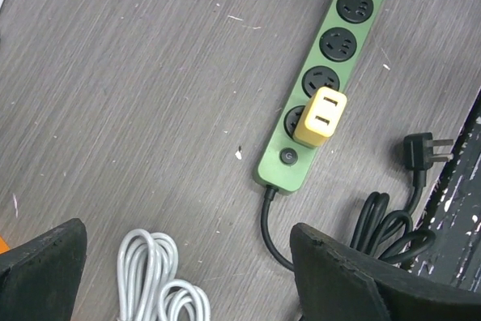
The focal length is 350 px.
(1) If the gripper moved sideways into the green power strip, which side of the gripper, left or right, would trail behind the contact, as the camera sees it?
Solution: Left.
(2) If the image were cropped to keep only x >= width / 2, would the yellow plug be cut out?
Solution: No.
